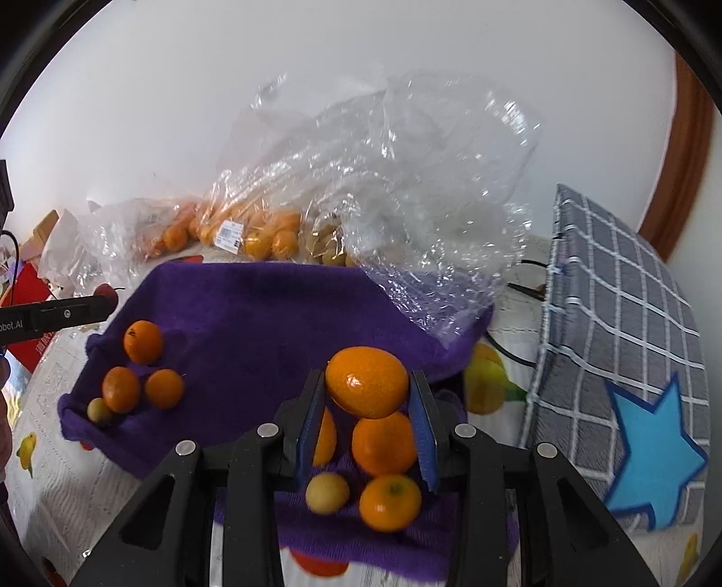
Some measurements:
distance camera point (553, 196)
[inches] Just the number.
11.9
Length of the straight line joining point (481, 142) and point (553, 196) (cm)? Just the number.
25.5
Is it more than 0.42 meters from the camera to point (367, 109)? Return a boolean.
false
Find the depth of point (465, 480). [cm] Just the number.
6.0
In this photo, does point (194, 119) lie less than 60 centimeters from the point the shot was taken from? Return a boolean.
true
